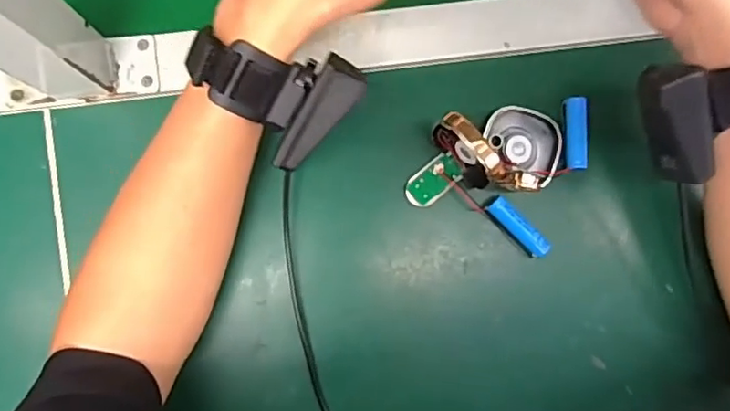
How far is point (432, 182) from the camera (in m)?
0.402
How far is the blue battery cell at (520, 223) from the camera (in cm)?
40.7
